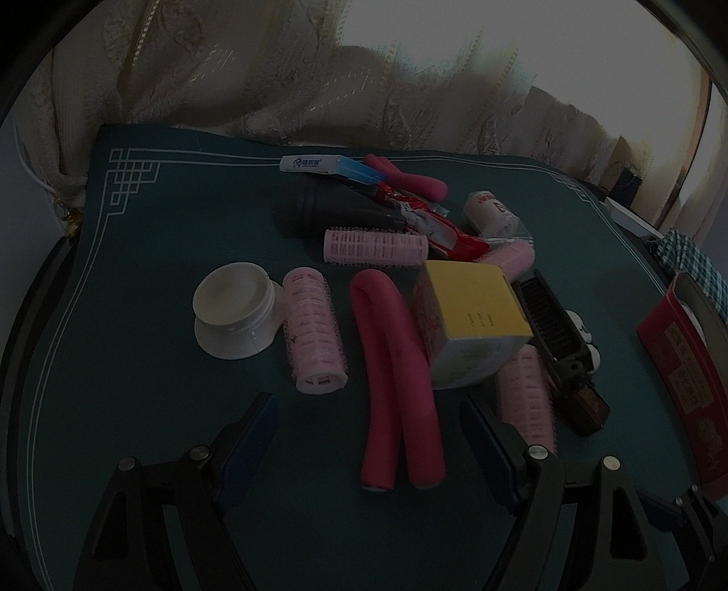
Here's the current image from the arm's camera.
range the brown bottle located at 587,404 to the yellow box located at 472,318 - 10cm
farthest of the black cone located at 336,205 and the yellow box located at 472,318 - the black cone
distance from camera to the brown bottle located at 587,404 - 12cm
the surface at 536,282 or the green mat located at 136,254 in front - the surface at 536,282
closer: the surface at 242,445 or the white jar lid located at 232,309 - the surface at 242,445
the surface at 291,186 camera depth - 27cm
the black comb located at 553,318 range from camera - 14cm
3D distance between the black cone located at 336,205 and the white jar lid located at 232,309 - 10cm
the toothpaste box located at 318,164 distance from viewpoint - 18cm
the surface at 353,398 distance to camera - 14cm
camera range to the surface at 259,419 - 9cm
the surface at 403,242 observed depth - 19cm
